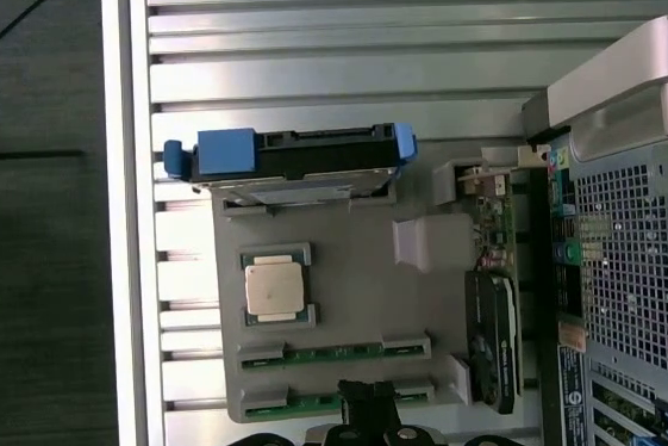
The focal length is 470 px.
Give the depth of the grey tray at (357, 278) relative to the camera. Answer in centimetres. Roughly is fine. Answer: About 37 centimetres
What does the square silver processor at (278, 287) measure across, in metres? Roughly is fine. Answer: About 0.04 metres
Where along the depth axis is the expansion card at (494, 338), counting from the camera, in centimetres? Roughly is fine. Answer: About 30 centimetres
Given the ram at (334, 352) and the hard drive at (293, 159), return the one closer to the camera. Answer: The hard drive
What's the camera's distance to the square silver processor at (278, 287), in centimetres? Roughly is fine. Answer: About 35 centimetres
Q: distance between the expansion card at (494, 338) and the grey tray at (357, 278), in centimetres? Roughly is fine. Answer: About 11 centimetres
